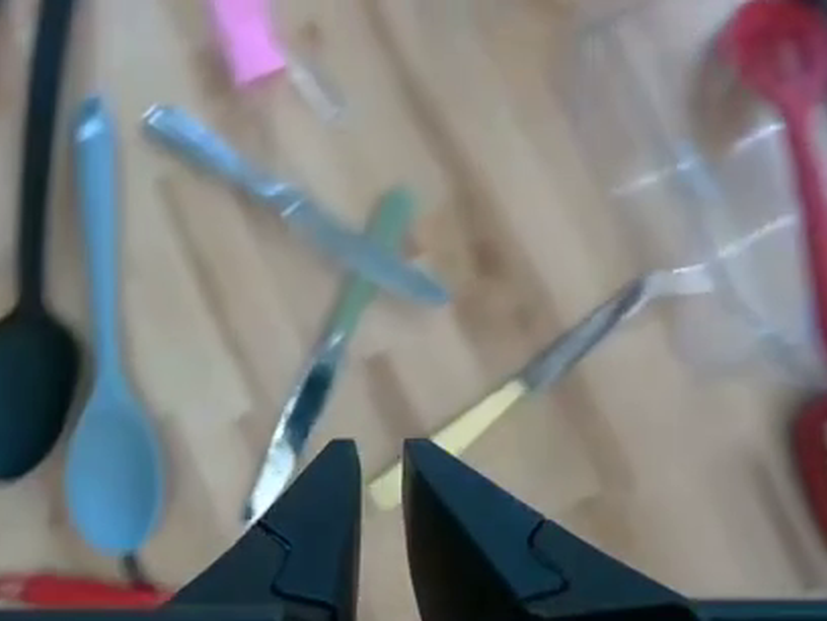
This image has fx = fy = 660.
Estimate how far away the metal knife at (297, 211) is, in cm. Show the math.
Physical size ~ 21.2 cm
Edges: (148, 112), (437, 304)
Size in pixels = sqrt((437 - 148)**2 + (304 - 112)**2) = 347 px
Depth = focal length * physical size / size in pixels = 660 * 21.2 / 347 = 40.3 cm
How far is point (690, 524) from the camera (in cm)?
38.4
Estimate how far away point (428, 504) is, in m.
0.089
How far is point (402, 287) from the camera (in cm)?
39.8
